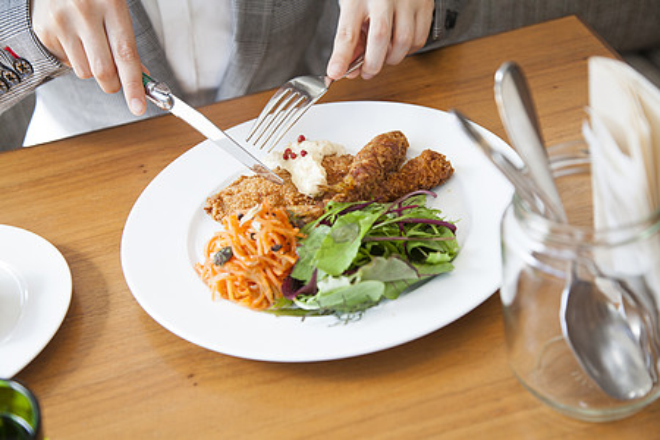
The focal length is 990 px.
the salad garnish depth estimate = 633 mm.
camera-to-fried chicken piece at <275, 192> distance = 750 mm.
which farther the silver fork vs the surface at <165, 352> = The silver fork.
